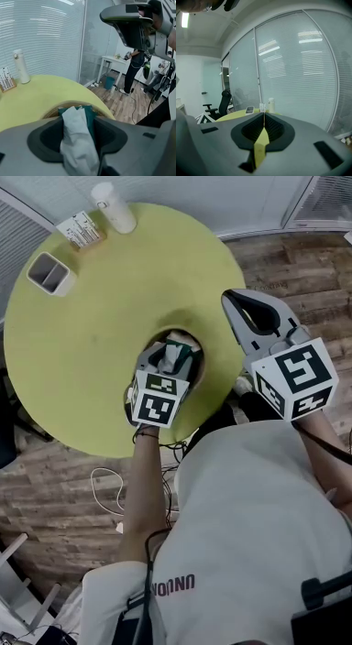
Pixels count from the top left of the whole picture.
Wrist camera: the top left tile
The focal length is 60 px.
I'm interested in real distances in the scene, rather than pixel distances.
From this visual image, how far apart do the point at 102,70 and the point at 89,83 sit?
2.262 ft

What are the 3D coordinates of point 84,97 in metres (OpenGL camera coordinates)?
(-0.018, -0.042, -0.293)

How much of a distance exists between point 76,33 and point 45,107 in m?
0.866

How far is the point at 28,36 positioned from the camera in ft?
0.866

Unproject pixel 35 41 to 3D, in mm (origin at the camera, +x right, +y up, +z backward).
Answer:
(-426, 392, -336)

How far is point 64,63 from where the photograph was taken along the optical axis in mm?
712

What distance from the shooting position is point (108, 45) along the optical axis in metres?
1.526

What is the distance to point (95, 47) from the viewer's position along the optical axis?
1095 millimetres

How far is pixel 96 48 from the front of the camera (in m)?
1.143

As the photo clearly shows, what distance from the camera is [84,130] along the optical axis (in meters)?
0.083

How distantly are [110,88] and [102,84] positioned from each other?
28.2 centimetres

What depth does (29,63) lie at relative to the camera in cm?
38.6

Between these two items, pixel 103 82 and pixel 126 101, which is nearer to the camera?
pixel 126 101

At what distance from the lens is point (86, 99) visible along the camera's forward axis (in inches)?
11.13

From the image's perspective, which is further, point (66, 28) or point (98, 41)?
point (98, 41)

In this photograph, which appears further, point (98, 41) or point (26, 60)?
point (98, 41)

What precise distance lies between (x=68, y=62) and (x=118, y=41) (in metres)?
2.702

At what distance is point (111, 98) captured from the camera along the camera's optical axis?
147.1 cm

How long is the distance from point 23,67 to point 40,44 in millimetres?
331

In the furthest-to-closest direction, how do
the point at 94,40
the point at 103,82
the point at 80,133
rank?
1. the point at 103,82
2. the point at 94,40
3. the point at 80,133

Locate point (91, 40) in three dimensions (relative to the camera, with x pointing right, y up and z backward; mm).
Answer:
(83, 792, -908)

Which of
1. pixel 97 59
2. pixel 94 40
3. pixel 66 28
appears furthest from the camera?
pixel 97 59

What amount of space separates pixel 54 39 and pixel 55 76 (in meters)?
0.416
